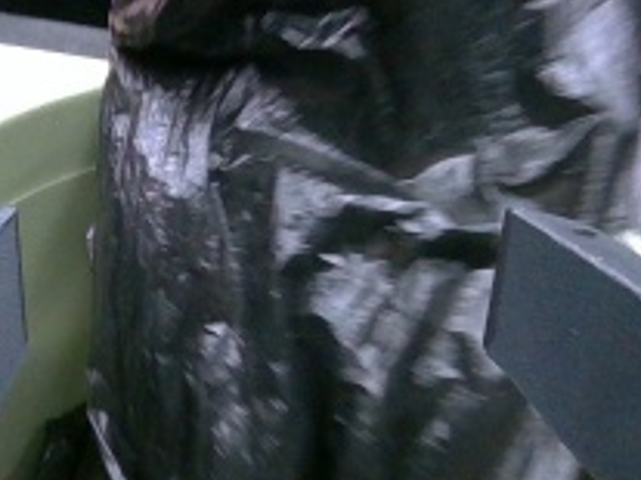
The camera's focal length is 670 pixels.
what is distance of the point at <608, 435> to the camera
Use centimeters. Approx. 8.8cm.
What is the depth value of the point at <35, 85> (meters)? Approx. 0.533m.
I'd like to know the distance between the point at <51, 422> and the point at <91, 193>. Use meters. Approx. 0.094m.
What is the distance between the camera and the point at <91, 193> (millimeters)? Approx. 231mm.
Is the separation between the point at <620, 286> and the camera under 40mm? No.
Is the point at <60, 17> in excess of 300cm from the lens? No.
